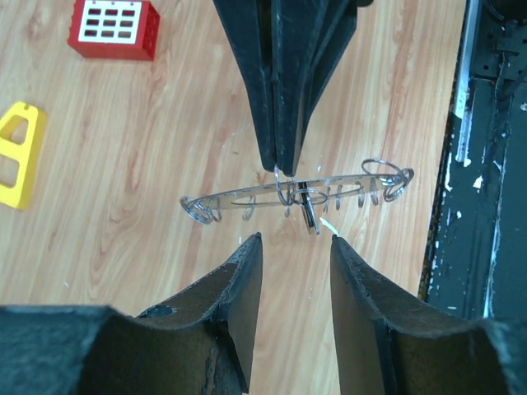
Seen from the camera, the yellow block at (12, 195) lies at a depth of 0.430m.
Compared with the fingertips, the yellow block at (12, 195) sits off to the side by 0.350m left.
